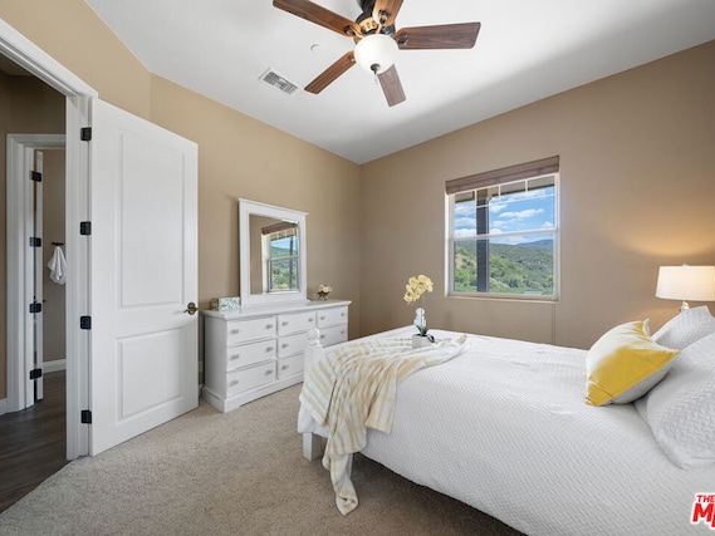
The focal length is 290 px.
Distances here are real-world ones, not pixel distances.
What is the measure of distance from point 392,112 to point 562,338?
2.91 m

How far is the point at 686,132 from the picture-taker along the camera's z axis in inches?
93.5

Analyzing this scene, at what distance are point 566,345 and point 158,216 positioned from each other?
12.6 feet

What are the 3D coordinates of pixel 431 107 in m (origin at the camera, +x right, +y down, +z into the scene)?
(0.79, -1.72, 3.14)

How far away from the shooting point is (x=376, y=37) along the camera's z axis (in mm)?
1611

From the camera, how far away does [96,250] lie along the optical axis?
190 centimetres

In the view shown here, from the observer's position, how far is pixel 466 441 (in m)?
1.26

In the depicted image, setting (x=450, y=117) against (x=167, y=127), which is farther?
(x=450, y=117)

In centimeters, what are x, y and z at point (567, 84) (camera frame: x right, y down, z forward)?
(196, -172, 279)

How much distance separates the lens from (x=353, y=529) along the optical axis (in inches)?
54.5

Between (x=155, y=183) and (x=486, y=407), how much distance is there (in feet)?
8.88

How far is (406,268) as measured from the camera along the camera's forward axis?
406cm

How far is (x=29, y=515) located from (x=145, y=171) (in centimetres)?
214

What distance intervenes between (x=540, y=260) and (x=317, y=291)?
2619 millimetres

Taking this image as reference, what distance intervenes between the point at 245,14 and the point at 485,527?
3.36 meters

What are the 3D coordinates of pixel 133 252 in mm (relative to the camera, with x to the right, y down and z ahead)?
(-1669, -112, 2119)

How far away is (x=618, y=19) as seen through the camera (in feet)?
6.82

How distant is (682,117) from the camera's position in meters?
2.38

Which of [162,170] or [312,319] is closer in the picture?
[162,170]

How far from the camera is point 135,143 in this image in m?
2.14

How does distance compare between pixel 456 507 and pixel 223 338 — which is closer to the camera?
pixel 456 507

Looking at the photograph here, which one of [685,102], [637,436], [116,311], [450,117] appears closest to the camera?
[637,436]

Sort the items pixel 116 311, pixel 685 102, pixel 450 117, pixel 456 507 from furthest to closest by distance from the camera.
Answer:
pixel 450 117
pixel 685 102
pixel 116 311
pixel 456 507
